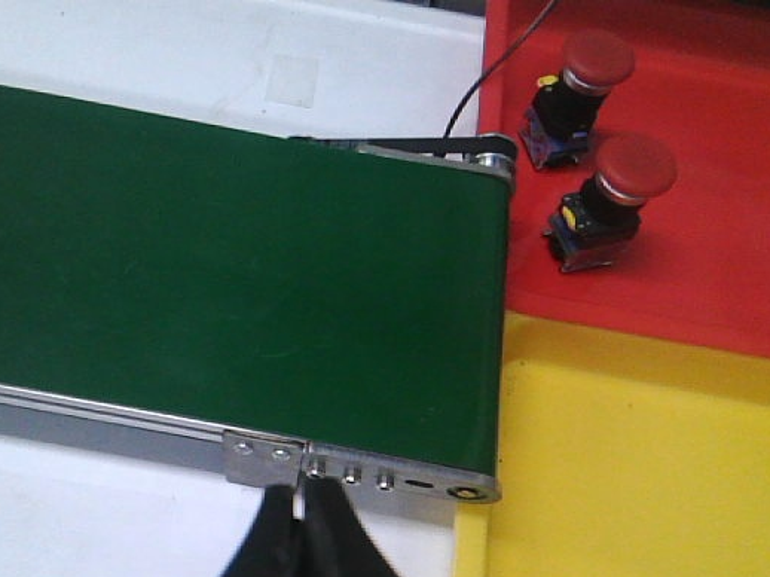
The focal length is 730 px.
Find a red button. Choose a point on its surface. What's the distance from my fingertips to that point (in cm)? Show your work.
Where the fingertips would meet: pixel (315, 540), depth ≈ 11.7 cm
Red button: pixel (596, 55), depth ≈ 38.7 cm
Forward = object depth - fingertip depth = 38.7 - 11.7 = 27.0 cm
Right of the fingertips ≈ 15.4 cm
Down from the fingertips ≈ -18.1 cm
Distance = sqrt(forward^2 + right^2 + down^2) = sqrt(27.0^2 + 15.4^2 + (-18.1)^2) = 36.0 cm
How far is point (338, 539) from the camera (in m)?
0.092
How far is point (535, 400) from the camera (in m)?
0.379
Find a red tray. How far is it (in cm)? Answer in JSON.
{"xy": [693, 281], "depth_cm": 41.7}
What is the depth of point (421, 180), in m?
0.349
